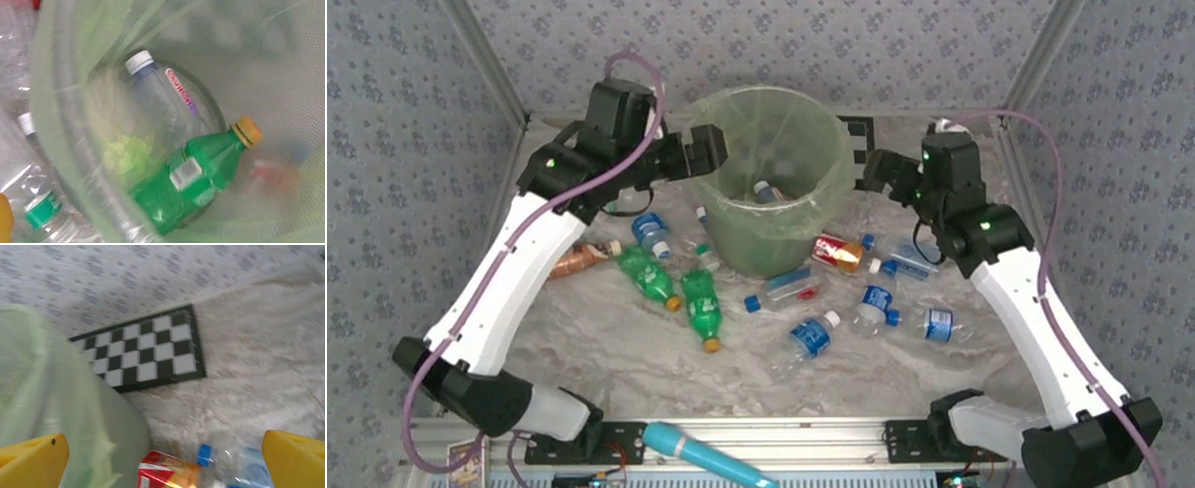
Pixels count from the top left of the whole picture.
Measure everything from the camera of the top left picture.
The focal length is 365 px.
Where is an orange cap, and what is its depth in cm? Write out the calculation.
Pixel: (248, 130)
Edges: (238, 120), (257, 143)
Apparent size = √((257 - 238)² + (143 - 120)²) = 30 px
Real size ≈ 3.0 cm
Depth = focal length · real size / apparent size = 365 · 3.0 / 30 = 36.5 cm
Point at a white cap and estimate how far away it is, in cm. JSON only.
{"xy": [139, 62], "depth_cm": 42.5}
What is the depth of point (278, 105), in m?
0.388
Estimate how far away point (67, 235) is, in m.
0.346
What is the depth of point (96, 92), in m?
0.433
